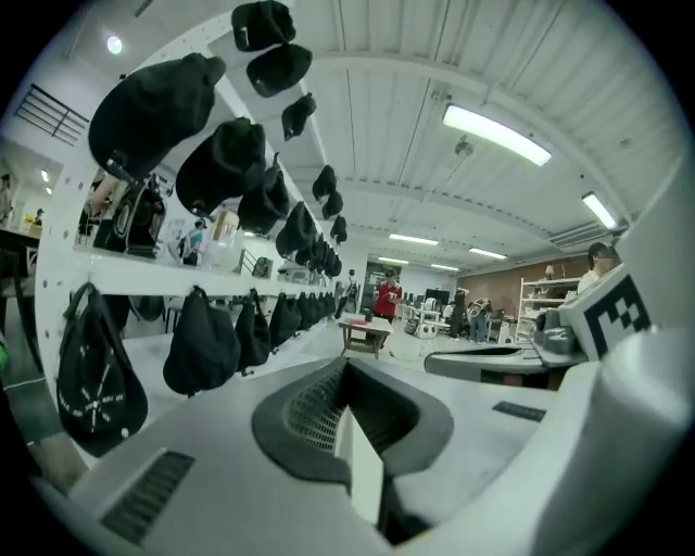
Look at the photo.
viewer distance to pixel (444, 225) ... 3.48 m
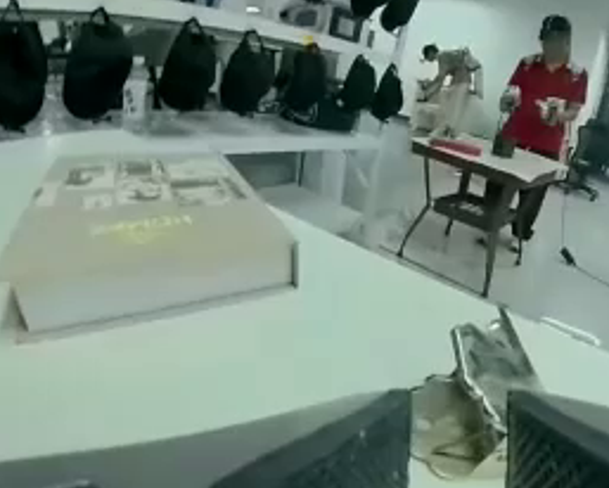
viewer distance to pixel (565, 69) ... 1.50 m
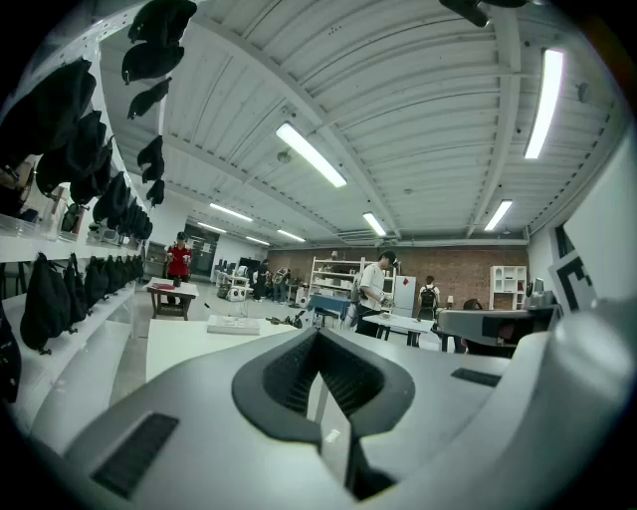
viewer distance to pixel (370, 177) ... 2.26 m
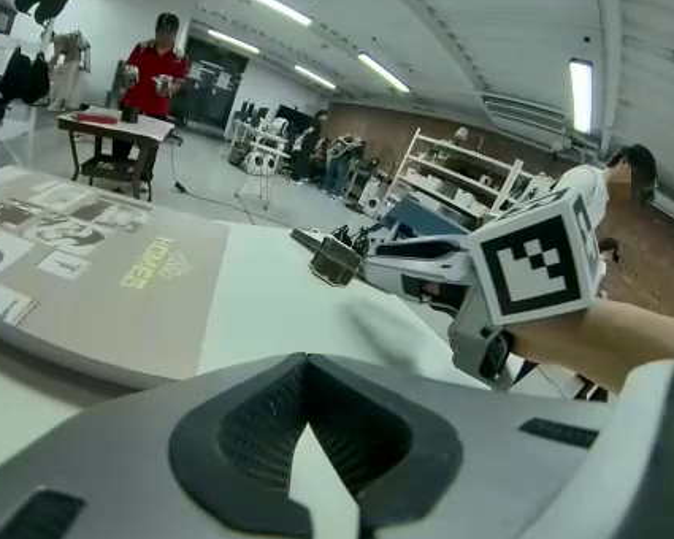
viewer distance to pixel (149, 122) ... 1.22 m
